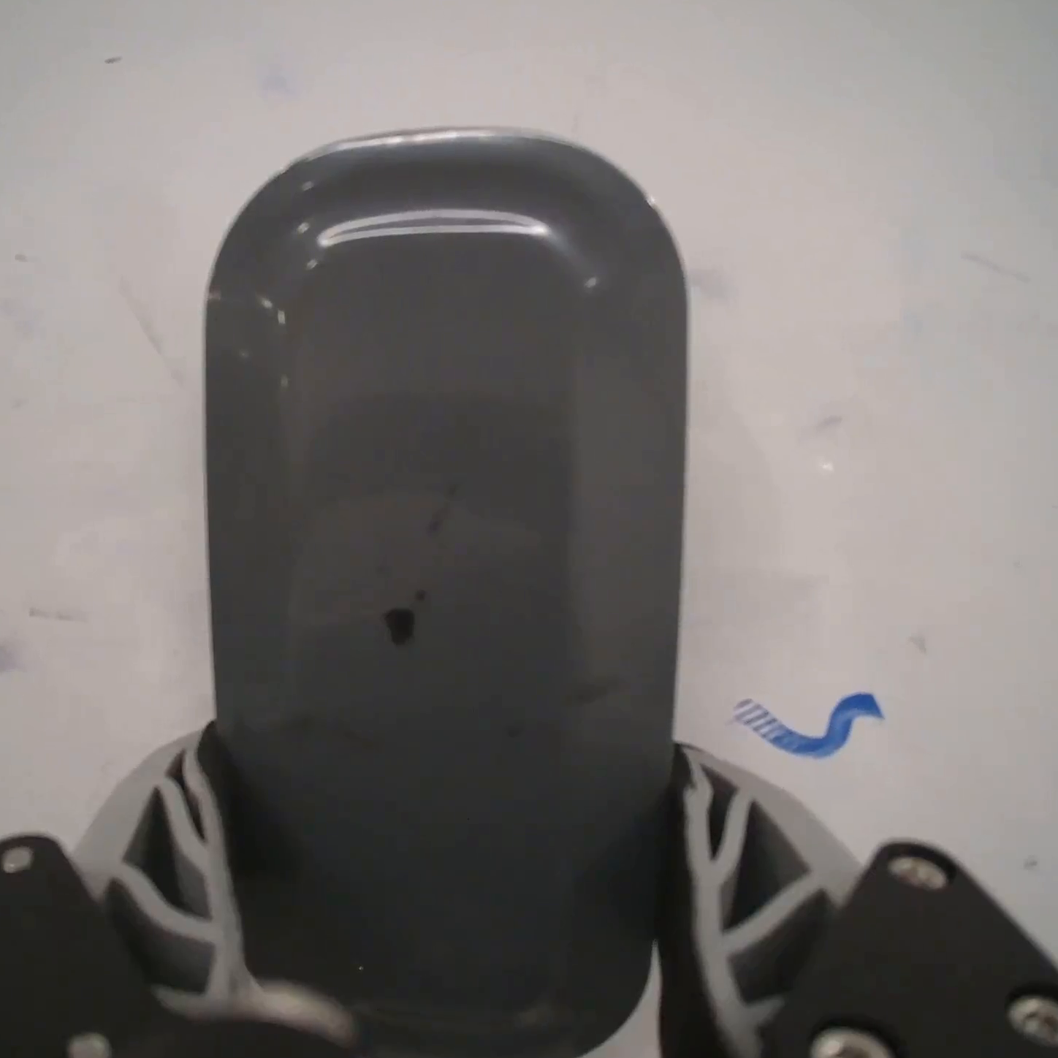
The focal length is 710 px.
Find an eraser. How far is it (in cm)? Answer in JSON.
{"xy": [444, 559], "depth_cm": 8.7}
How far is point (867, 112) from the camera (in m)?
0.09
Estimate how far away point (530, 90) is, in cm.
9.5
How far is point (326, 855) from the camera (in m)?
0.10
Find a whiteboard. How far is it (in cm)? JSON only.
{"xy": [960, 235], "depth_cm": 9.2}
